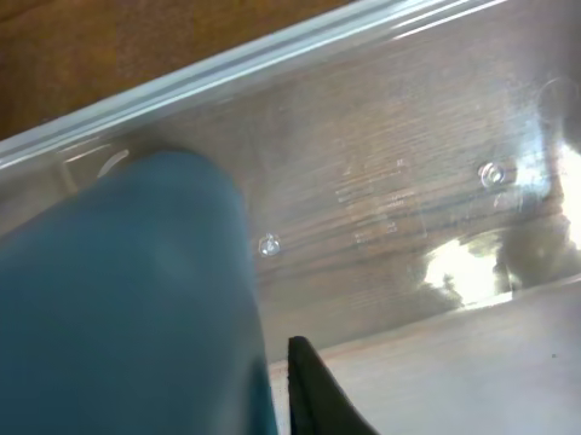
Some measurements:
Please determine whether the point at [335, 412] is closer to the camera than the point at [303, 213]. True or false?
true

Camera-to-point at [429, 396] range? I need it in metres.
0.259 metres.

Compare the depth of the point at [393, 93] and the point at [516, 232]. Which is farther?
Farther: the point at [516, 232]

